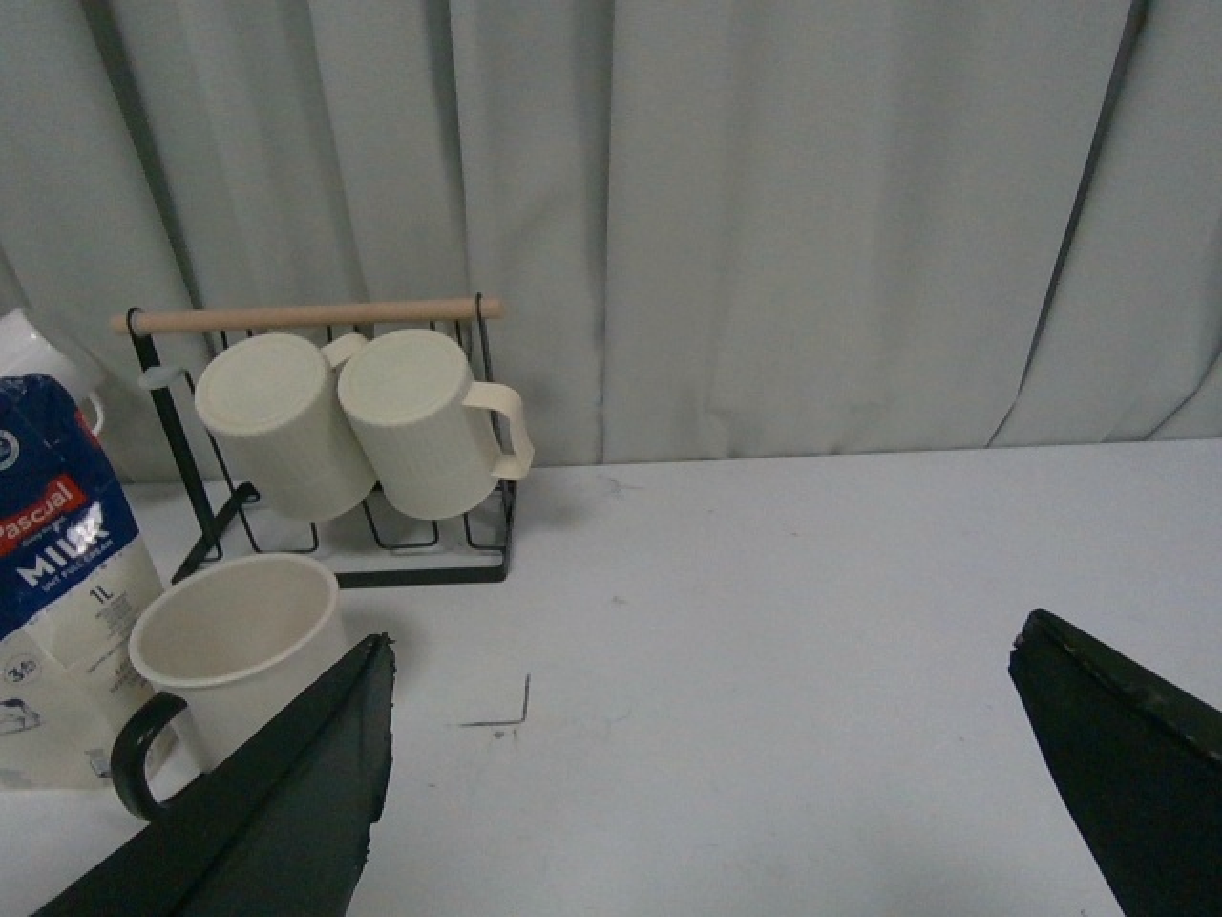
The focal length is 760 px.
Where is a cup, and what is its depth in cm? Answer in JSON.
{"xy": [264, 396], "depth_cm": 42.1}
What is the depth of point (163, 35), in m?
0.45
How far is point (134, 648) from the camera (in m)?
0.34
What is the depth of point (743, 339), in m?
0.57
